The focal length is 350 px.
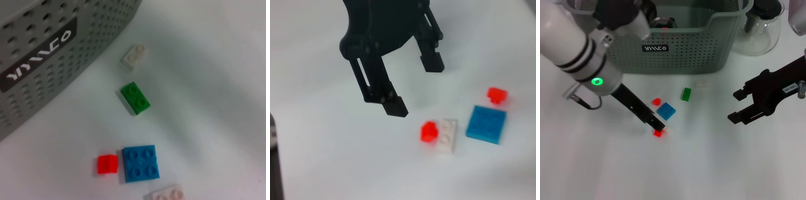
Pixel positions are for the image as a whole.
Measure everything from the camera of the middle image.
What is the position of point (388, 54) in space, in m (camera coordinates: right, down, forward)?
(-0.017, -0.053, 0.418)

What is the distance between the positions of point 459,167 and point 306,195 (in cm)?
15.2

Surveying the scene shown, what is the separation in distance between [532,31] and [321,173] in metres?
0.267

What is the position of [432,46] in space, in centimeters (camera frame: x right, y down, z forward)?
(2.8, -5.2, 33.9)

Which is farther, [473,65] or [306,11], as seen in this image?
[306,11]

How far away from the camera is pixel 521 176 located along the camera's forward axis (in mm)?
310

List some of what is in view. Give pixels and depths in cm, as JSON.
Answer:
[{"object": "white block", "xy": [448, 134], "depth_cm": 34.4}, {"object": "small red block", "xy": [430, 131], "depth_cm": 34.3}]

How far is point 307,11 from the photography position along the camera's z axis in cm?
49.5

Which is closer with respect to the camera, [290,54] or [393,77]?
[393,77]

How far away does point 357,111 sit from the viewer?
39.0 centimetres

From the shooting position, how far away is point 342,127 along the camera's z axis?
1.259 ft

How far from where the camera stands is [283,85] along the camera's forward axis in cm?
43.8

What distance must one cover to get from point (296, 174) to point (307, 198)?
1.20 inches

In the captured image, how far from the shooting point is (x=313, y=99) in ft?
1.360

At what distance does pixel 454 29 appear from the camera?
411 millimetres

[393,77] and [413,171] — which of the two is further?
[393,77]

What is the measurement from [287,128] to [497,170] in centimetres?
23.1

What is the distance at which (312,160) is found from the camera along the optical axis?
1.225ft
